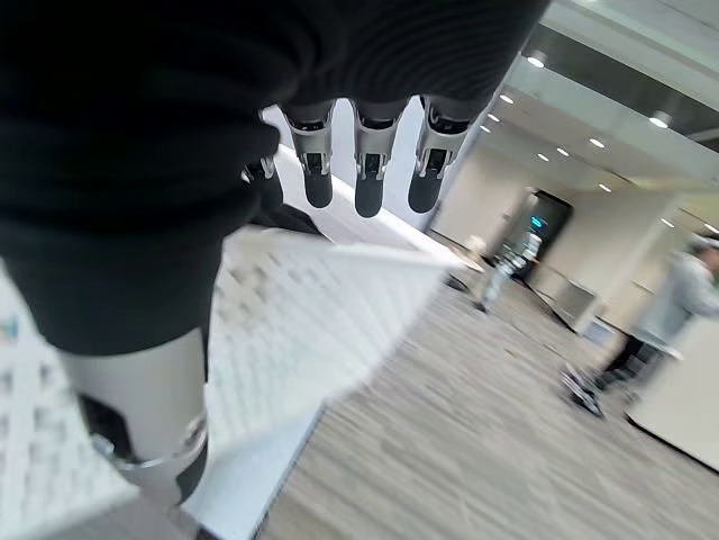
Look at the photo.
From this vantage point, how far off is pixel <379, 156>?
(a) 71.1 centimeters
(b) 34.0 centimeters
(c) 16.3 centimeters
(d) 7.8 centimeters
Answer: c
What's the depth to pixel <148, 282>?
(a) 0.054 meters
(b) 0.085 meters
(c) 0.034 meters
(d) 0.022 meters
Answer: a
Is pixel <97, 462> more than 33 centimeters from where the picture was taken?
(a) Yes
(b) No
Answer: b
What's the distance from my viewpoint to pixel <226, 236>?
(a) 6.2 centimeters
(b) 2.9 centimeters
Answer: a
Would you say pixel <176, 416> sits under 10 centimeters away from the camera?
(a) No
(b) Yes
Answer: b
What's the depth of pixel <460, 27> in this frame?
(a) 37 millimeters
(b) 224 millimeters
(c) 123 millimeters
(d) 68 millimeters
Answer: d
